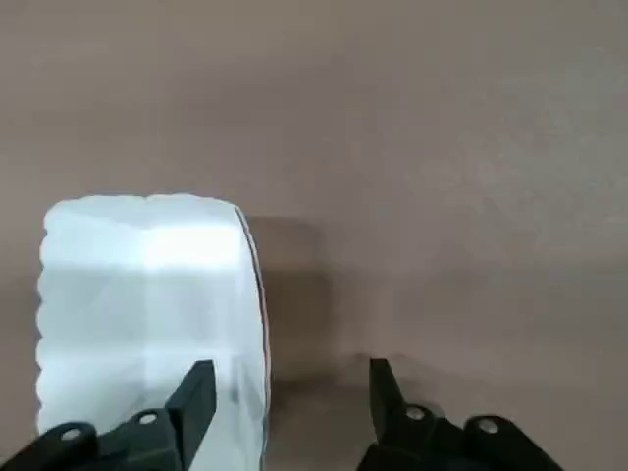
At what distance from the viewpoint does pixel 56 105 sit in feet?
0.616

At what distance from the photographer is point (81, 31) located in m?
0.185

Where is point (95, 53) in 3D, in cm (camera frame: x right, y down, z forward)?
(-10.7, -9.0, 18.4)

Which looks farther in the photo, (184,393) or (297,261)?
(297,261)

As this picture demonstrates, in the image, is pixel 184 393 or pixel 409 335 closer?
pixel 184 393

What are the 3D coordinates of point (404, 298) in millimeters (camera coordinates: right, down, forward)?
(38, 26, 162)

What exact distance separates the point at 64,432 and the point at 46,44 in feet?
0.610

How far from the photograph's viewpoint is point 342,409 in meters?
0.166

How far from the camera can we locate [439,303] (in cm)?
16.0

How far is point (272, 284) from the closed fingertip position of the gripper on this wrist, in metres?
0.038

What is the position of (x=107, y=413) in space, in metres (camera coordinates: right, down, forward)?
(-0.075, 0.064, 0.136)

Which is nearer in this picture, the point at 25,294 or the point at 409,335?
the point at 409,335

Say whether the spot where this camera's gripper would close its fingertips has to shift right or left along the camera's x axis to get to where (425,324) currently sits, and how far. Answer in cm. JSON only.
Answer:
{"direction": "right", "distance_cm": 5.5}

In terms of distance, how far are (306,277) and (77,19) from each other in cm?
17.0

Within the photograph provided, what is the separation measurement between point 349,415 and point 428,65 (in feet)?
0.508

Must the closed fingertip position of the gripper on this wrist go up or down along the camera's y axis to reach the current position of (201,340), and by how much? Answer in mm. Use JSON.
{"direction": "up", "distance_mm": 18}

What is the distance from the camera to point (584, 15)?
0.152m

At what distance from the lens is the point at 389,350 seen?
0.535ft

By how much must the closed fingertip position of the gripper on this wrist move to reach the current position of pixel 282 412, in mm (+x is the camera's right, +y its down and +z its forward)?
(-6, 24, 14)

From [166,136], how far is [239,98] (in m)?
0.040

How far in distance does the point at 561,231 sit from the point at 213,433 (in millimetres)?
158

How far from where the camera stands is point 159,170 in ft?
0.588

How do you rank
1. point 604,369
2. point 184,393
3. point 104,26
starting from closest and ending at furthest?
1. point 184,393
2. point 604,369
3. point 104,26

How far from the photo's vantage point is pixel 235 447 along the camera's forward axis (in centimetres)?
14.3

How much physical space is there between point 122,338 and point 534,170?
6.81 inches

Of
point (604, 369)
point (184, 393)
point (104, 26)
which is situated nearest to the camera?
point (184, 393)

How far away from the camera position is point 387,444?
0.087 meters
